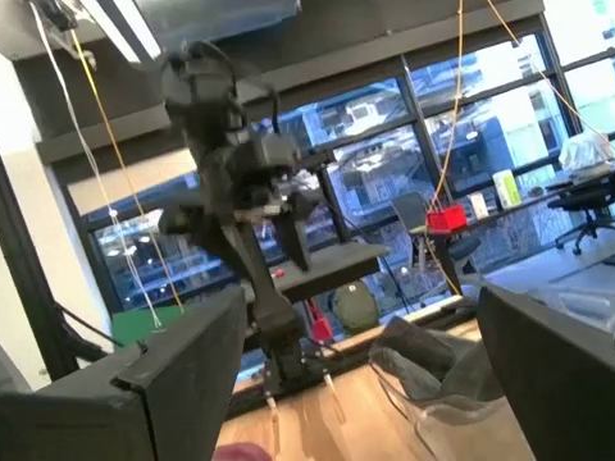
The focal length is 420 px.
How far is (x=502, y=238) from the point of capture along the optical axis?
11.860 feet

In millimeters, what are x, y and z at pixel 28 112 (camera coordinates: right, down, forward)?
(-2218, -945, 3416)

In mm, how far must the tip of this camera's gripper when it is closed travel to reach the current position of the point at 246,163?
346

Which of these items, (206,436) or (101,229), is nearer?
(206,436)

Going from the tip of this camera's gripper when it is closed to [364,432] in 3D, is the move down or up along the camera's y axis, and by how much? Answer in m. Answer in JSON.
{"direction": "down", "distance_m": 0.250}

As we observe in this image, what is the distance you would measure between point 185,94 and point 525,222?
383.1cm

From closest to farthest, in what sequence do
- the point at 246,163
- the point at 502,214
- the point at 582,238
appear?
1. the point at 246,163
2. the point at 502,214
3. the point at 582,238

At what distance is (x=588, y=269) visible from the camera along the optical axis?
312.4 cm

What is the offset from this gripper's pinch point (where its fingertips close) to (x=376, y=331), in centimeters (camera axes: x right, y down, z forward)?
(13.1, 19.6, 77.3)

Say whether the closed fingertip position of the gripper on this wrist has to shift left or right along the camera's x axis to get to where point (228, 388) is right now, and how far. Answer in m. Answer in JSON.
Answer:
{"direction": "left", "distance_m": 0.034}

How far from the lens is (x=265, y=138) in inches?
16.30

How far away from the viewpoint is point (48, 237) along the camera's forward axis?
10.775 feet

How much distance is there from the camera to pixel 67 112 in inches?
135.23

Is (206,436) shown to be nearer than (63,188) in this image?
Yes

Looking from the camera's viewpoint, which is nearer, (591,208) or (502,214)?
(502,214)

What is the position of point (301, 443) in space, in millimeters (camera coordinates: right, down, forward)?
(-7, 297, 577)

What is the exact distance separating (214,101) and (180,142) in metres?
3.310

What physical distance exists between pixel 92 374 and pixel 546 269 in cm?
391.5

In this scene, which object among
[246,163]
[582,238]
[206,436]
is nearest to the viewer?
[206,436]

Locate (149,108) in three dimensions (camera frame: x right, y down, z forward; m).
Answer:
(-1.285, -0.998, 3.453)

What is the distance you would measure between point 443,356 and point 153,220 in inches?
133.61

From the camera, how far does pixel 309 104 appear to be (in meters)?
3.646

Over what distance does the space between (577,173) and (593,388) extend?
309.7 cm

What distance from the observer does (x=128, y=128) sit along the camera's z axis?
3450 mm

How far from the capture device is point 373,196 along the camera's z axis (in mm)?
3694

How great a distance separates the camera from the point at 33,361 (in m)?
2.925

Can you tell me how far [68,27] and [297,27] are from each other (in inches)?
67.65
